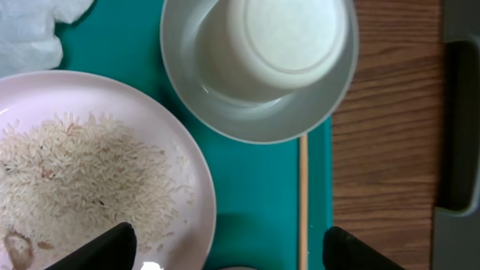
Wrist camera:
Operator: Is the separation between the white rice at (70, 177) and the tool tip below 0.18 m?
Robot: yes
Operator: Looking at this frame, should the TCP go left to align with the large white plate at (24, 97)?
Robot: yes
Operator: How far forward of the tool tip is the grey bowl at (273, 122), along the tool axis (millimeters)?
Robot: 88 mm
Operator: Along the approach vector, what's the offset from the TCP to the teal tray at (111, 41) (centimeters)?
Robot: 12 cm
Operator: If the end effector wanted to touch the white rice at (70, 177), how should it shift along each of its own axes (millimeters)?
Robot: left by 108 mm / down by 25 mm / forward by 77 mm
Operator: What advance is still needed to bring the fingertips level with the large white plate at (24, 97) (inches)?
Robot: 3 in
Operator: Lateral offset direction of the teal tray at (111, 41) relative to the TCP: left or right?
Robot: left
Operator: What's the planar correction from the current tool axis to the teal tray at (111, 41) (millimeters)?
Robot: left by 81 mm / up by 58 mm
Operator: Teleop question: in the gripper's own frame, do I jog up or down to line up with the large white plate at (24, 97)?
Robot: up
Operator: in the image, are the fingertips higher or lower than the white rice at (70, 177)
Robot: lower
